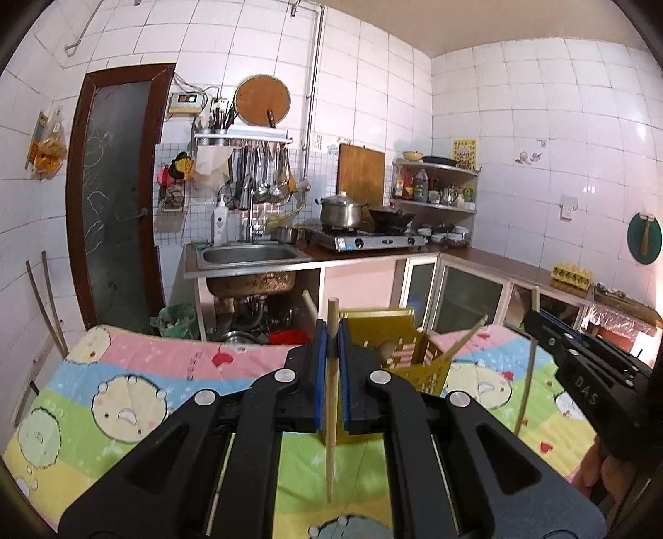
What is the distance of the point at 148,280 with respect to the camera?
125.4 centimetres

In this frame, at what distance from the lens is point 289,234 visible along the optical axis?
152.8cm

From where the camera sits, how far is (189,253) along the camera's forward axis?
1.123m

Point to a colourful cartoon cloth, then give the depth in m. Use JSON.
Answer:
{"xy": [137, 390], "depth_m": 0.282}

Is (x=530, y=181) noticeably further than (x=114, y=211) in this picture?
Yes

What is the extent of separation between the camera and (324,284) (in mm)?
1270

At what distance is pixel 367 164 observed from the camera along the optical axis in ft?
5.994

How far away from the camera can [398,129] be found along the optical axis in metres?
1.929

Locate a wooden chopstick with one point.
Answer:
(330,398)

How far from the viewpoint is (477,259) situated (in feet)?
4.946

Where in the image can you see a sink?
[249,255]

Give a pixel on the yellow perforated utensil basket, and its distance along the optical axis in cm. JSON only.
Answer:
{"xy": [408, 353], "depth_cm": 33.8}

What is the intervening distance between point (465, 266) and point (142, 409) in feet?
5.464

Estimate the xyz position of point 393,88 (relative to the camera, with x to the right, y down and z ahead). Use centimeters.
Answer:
(53.3, -151.4, 179.0)

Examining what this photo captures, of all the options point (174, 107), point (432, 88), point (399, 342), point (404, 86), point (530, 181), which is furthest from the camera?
point (432, 88)

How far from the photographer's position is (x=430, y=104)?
2.058 m

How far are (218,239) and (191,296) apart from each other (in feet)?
1.354

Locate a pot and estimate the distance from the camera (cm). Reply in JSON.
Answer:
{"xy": [342, 214], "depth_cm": 138.5}

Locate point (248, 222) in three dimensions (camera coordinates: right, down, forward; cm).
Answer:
(-49.6, -24.6, 144.9)

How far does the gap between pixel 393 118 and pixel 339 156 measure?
68.3 cm

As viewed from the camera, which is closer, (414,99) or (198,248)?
(198,248)

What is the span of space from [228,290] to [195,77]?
4.156 ft
